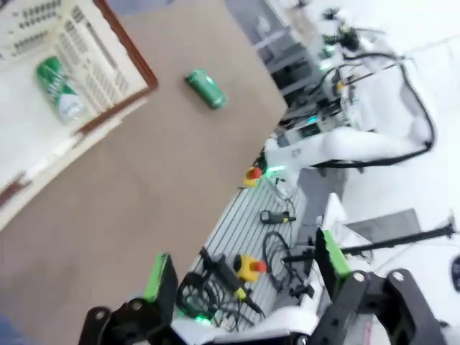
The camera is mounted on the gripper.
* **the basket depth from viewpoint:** 13 inches
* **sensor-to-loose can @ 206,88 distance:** 27 inches
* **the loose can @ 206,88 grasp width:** 2 inches
